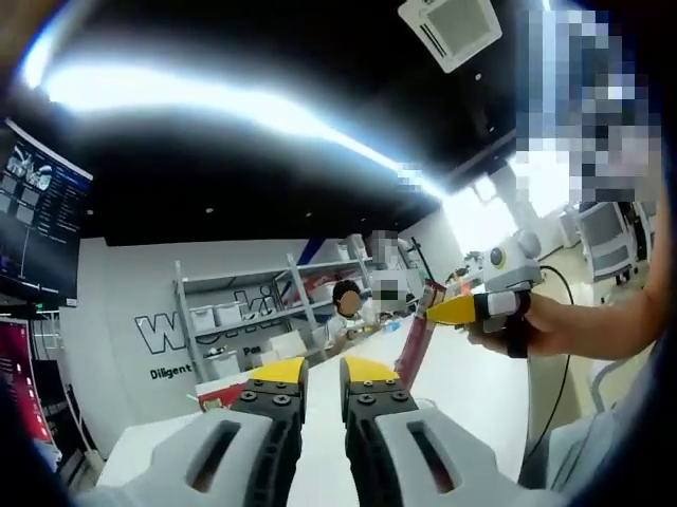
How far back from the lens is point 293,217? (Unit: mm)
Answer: It's about 3547 mm away.
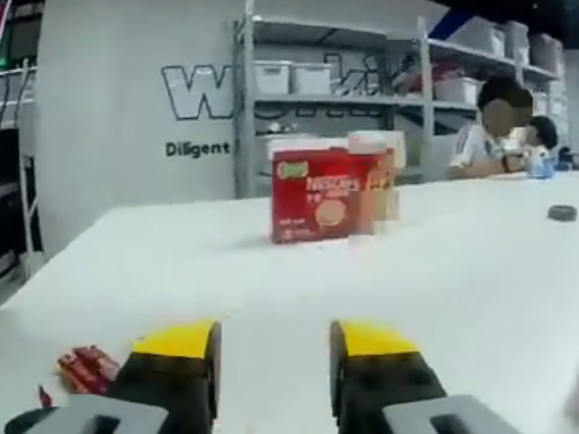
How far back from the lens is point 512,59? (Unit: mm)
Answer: It's about 2866 mm away.
